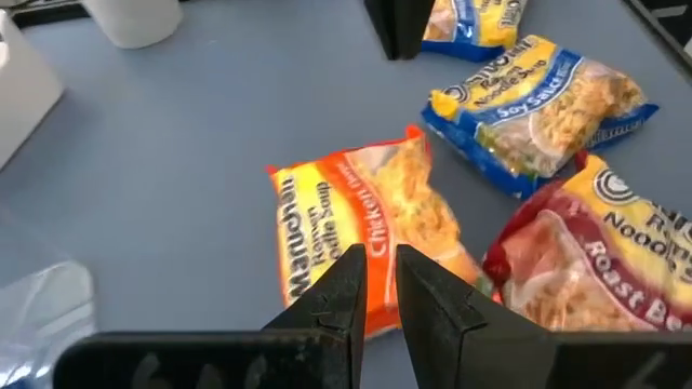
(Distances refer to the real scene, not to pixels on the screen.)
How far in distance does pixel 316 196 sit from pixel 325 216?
17mm

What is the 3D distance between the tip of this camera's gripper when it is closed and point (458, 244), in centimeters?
8.9

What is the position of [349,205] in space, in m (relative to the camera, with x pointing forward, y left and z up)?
(0.207, 0.000, -0.005)

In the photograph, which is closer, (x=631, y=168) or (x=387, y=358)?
(x=387, y=358)

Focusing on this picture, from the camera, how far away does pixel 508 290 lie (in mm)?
172

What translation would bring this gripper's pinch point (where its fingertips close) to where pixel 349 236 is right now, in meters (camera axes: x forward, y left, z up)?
(0.086, 0.010, -0.002)

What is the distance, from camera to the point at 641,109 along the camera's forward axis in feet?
0.781

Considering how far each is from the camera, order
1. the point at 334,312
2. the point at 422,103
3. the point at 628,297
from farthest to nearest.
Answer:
the point at 422,103 → the point at 628,297 → the point at 334,312

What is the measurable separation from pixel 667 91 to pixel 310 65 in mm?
298

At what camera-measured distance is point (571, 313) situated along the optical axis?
0.526 feet

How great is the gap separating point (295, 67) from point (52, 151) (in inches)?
9.72

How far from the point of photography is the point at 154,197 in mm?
281

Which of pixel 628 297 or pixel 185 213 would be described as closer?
pixel 628 297

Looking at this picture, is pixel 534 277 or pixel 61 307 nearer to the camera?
pixel 534 277

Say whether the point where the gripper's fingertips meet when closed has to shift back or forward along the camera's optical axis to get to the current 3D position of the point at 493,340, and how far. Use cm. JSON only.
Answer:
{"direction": "back", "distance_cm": 6.0}

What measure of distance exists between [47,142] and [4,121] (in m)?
0.033

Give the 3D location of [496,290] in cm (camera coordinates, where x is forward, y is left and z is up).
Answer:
(17.6, -7.4, -4.7)

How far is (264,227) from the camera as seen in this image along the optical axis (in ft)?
0.820

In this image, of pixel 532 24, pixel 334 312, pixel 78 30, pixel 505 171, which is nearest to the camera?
pixel 334 312

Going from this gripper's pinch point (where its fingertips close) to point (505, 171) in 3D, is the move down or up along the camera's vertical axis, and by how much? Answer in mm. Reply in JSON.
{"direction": "up", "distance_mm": 36}

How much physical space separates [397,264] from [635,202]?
0.151m

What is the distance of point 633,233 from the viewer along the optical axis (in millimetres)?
167

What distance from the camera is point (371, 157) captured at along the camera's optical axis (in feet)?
0.748

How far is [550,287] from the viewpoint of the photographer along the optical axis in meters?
0.166

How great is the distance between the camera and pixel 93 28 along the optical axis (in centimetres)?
46.0

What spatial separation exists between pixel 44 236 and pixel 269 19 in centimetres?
31.2

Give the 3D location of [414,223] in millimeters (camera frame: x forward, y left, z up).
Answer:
(194, -36, -14)
